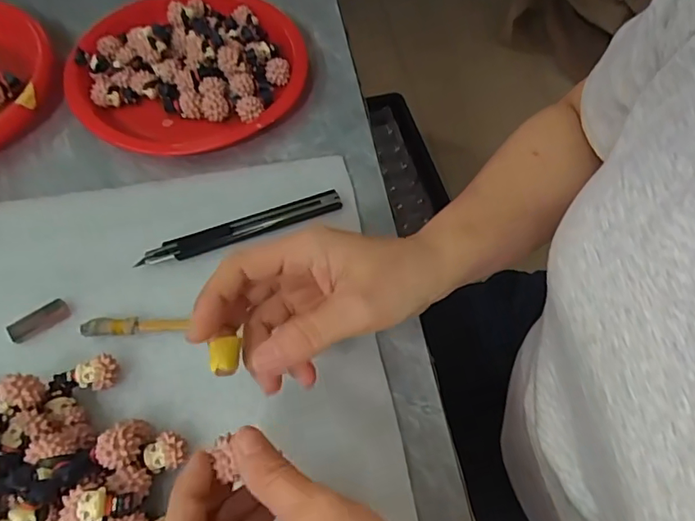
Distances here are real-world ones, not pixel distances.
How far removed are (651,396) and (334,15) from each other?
425mm

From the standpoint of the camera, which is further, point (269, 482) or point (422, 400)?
point (422, 400)

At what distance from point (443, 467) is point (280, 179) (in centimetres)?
22.6

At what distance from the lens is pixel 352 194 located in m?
0.38

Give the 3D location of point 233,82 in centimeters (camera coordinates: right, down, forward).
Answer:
(-8.7, -14.0, 42.0)

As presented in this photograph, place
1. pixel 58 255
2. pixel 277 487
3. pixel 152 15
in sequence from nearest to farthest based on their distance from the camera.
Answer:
pixel 277 487, pixel 58 255, pixel 152 15

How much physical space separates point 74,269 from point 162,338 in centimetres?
7.9

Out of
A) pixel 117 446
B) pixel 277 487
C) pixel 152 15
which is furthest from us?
pixel 152 15

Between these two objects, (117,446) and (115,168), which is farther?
(115,168)

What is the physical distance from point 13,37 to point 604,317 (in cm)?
50.7

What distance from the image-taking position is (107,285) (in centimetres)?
35.7

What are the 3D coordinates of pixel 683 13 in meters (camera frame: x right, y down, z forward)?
(0.157, -0.115, 0.228)

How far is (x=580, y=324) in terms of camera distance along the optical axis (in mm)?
256

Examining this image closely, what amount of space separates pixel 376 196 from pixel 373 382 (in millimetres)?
138

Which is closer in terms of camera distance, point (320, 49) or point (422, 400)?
point (422, 400)

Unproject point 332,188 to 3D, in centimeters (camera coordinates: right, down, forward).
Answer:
(-0.9, -5.2, 38.0)

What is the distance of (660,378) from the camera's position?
0.687 feet

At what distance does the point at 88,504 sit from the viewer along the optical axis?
0.841 feet

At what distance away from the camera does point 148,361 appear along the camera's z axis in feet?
1.10

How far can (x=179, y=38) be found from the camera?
429 mm

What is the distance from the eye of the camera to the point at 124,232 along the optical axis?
1.229 feet

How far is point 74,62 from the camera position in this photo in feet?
1.42

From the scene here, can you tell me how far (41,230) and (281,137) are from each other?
0.18 meters
